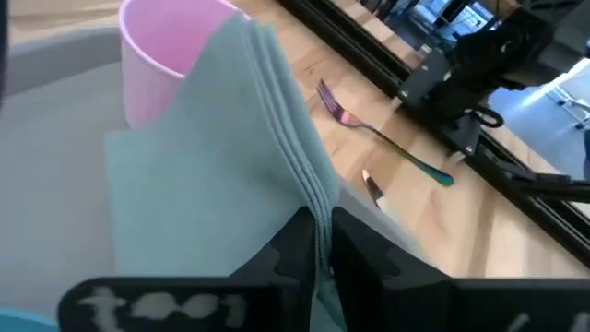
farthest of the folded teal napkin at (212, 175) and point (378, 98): point (378, 98)
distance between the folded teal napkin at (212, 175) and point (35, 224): 5 inches
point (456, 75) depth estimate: 14 inches
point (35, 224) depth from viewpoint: 7 inches
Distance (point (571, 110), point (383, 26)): 153 inches
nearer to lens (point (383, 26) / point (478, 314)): point (478, 314)
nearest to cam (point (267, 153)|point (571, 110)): point (267, 153)
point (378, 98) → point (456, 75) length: 4 inches
